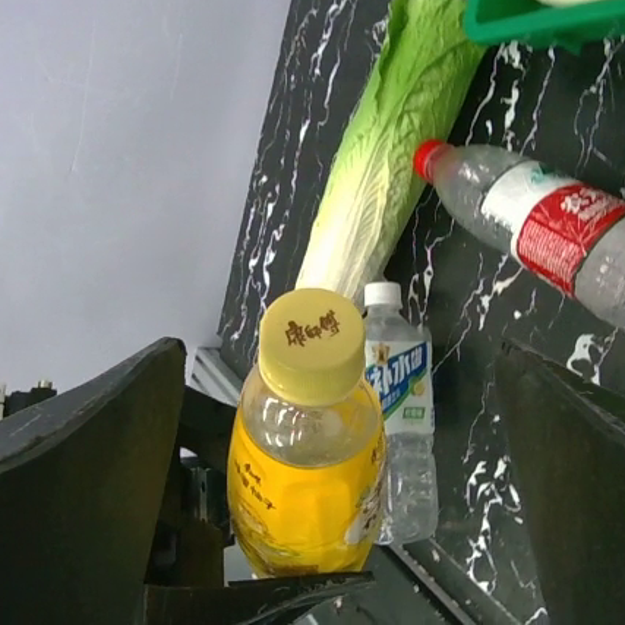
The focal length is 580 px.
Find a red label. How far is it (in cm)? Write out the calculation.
Location: (562, 229)
Edges: (537, 272), (596, 190)
Size in pixels = sqrt((596 - 537)^2 + (272 - 190)^2) = 101 px
Physical size: about 5.6 cm
Distance from the camera = focal length * physical size / size in pixels = 580 * 5.6 / 101 = 32.2 cm
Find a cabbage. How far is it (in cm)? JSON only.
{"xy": [425, 65], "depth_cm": 42.4}
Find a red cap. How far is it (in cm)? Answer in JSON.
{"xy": [422, 157], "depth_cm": 43.7}
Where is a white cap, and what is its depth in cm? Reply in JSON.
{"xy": [382, 292], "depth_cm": 46.5}
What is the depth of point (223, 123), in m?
0.777
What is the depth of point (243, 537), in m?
0.244
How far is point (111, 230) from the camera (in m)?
0.745
